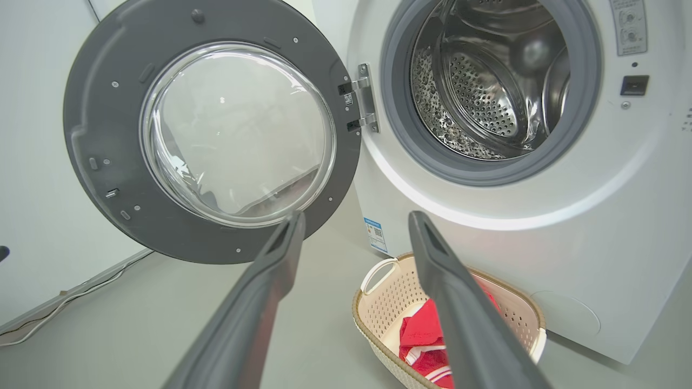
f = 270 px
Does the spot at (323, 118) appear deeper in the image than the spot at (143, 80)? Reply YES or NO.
YES.

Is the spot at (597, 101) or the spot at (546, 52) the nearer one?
The spot at (597, 101).

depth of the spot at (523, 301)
442 millimetres.

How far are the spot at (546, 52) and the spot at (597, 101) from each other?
109 millimetres.

